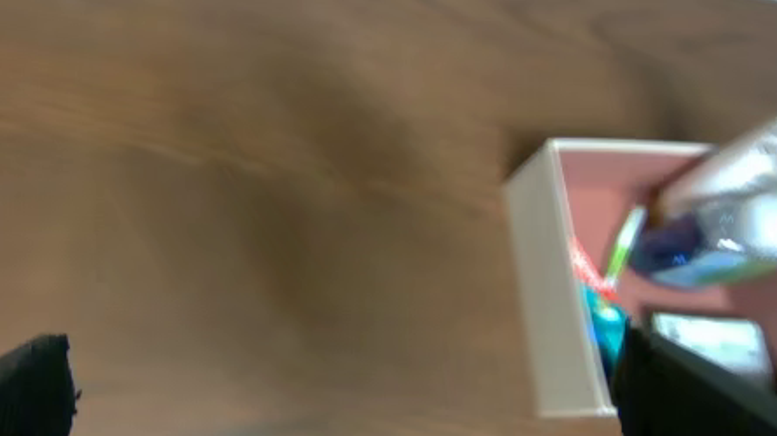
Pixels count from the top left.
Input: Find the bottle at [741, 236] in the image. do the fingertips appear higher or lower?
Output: The fingertips are lower in the image.
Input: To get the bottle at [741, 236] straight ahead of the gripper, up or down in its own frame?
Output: Move down.
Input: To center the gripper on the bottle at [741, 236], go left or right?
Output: My answer: right.
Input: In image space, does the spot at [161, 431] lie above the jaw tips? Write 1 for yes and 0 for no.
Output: 0.
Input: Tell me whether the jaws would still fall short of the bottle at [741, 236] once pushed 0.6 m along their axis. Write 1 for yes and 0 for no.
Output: 0
